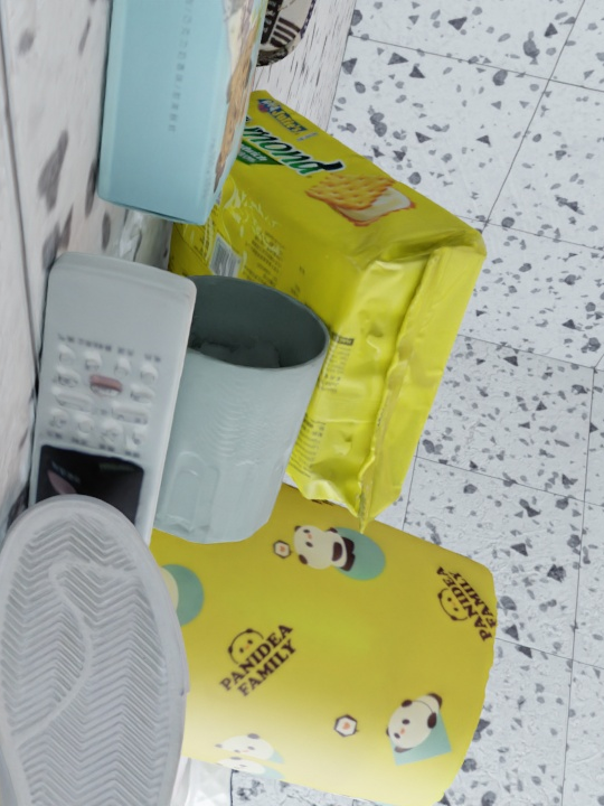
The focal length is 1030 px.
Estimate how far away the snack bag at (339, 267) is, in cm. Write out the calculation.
Edges: (453, 213), (294, 485)
Physical span ≈ 17.3 cm
Apparent span = sqrt((453 - 294)^2 + (485 - 213)^2) = 315 px
Depth = focal length * physical span / apparent span = 1030 * 17.3 / 315 = 56.6 cm
